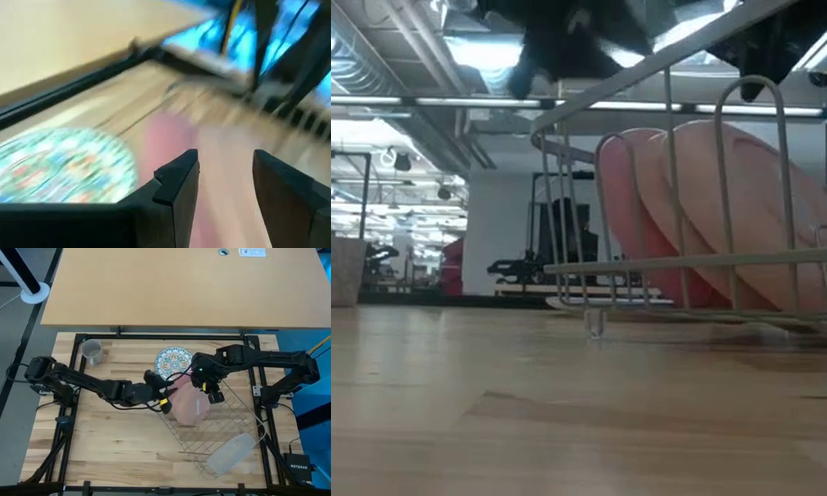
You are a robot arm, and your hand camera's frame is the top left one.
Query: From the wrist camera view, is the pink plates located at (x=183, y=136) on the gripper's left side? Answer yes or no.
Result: Yes.
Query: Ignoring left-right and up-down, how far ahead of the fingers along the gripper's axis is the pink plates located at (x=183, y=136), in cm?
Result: About 33.1 cm.
